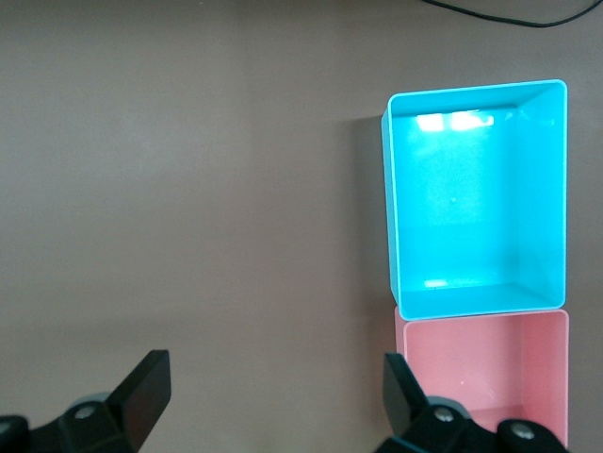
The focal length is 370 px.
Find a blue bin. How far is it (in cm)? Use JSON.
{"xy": [474, 156], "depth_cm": 59.5}
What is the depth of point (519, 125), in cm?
58.3
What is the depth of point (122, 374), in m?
0.649
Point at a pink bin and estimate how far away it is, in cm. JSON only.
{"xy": [499, 363], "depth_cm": 63.1}
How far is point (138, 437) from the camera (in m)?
0.122
